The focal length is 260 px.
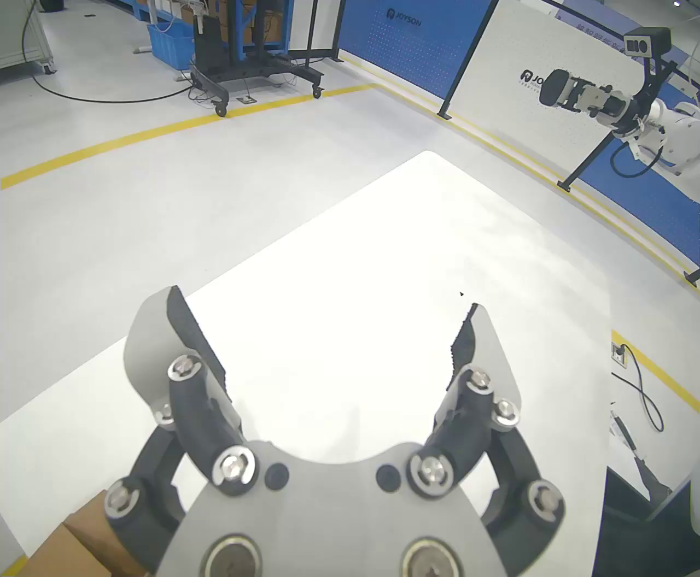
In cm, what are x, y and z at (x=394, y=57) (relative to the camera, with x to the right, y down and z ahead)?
(64.9, -255.1, 269.2)

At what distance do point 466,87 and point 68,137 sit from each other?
3.235 m

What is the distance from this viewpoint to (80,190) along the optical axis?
44.87 inches

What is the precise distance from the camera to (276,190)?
1428 millimetres

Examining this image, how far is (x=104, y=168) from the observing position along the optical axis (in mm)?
1251

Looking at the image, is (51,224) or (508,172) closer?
(51,224)

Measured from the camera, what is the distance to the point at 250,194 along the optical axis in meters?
1.365

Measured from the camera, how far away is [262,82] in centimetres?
221.6

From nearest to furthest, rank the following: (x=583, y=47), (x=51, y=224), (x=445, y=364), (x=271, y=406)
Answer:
(x=271, y=406) → (x=445, y=364) → (x=51, y=224) → (x=583, y=47)

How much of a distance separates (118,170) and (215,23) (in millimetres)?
1234

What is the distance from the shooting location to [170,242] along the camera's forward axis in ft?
3.584

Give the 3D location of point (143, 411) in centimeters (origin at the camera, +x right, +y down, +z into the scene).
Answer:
(-18.4, 11.3, 24.3)

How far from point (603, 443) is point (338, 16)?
162.22 inches

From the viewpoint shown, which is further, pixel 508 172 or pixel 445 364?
pixel 508 172

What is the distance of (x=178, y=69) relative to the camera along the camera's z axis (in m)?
2.040

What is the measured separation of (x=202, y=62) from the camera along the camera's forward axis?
1.691 m

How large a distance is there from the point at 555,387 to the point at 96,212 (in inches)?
64.70
